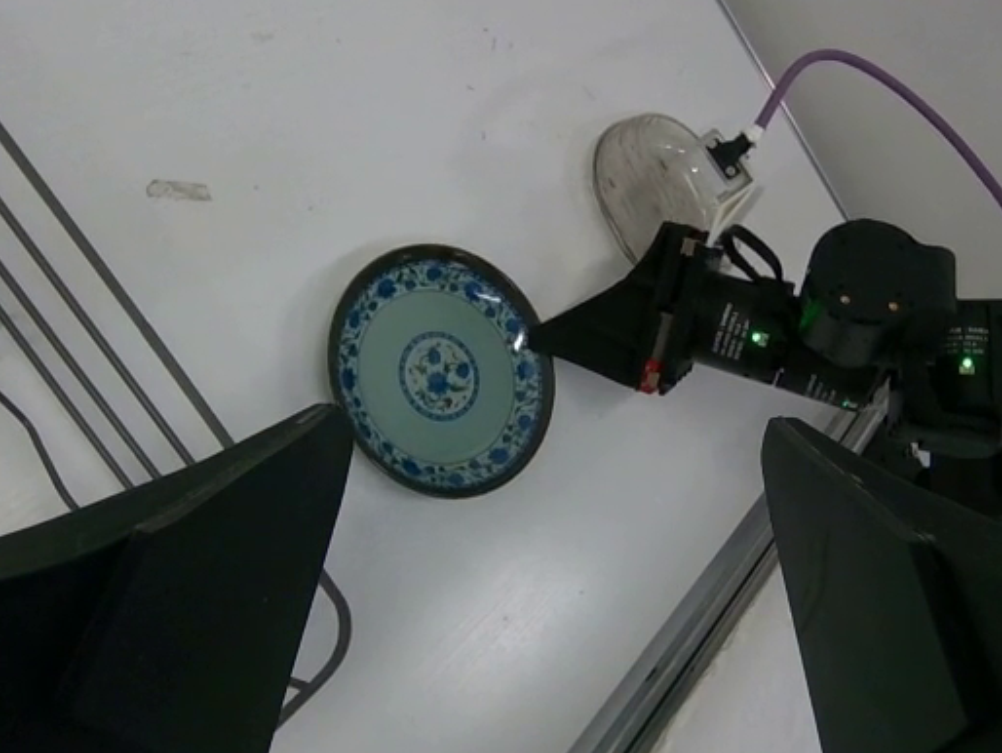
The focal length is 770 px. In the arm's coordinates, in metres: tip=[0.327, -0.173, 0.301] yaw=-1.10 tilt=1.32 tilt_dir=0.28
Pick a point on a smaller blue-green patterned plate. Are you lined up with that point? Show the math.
Smaller blue-green patterned plate: at (441, 387)
Where the gripper would land, going straight down: (224, 552)
Gap right in the image ≈ 0.104 m
Gap up in the image ≈ 0.103 m
Image right, in the arm's axes = (cos(yaw), sin(yaw)) = (cos(-1.10), sin(-1.10)) = (0.454, -0.891)
Image up, in the arm's axes = (-sin(yaw), cos(yaw)) = (0.891, 0.454)
Move = gap right × image right + gap up × image up = 0.104 × (0.454, -0.891) + 0.103 × (0.891, 0.454) = (0.139, -0.046) m
Target = tip + move = (0.327, -0.173) + (0.139, -0.046) = (0.466, -0.219) m
Distance to move = √(0.139² + (-0.046)²) = 0.146 m
Lined up (within 0.02 m)? 0.146 ≥ 0.02, so no
